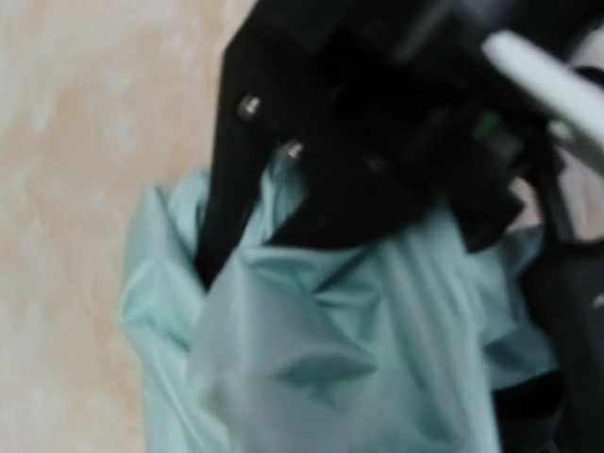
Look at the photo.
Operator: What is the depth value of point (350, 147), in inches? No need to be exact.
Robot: 4 in from the camera.
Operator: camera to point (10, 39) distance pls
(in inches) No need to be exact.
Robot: 7 in from the camera.
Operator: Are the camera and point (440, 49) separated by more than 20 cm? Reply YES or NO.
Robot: NO
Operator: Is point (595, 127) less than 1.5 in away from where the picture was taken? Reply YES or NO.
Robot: NO
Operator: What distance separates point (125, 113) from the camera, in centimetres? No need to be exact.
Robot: I'd estimate 18 cm.
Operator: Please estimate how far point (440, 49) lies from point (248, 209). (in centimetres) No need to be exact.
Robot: About 7 cm apart.
